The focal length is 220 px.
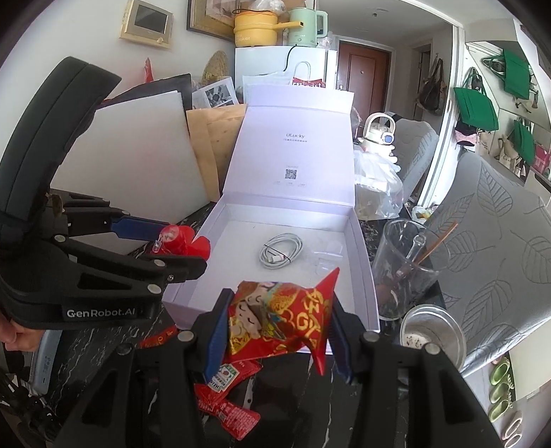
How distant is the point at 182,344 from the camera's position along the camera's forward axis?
0.212 feet

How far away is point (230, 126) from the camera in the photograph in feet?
1.348

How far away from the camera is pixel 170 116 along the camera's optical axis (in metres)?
0.335

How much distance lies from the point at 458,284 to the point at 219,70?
3.210 feet

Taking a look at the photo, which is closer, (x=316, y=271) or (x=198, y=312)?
(x=198, y=312)

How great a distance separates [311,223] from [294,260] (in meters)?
0.085

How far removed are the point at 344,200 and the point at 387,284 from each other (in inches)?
6.94

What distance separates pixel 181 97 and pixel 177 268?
1.216ft

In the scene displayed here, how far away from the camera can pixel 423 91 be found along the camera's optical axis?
152.9cm

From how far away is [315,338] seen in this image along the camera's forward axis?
8.2 cm

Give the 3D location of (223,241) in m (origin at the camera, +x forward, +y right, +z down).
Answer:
(0.347, -0.085, 0.028)

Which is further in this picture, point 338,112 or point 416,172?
point 416,172

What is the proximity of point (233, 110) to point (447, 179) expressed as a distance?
2109 mm

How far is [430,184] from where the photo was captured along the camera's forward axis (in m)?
1.671

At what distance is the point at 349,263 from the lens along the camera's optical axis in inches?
12.43

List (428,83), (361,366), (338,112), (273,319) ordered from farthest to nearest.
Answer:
1. (428,83)
2. (338,112)
3. (273,319)
4. (361,366)

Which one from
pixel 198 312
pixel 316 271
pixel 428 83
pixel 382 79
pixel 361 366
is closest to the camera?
pixel 361 366

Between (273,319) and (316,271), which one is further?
(316,271)

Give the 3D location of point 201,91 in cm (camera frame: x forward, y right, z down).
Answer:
(56.6, -23.2, -42.2)

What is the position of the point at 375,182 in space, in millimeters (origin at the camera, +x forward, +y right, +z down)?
(352, 176, -74)

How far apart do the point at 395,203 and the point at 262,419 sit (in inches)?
16.29

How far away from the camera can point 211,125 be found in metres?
0.386

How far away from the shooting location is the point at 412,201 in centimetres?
187.7
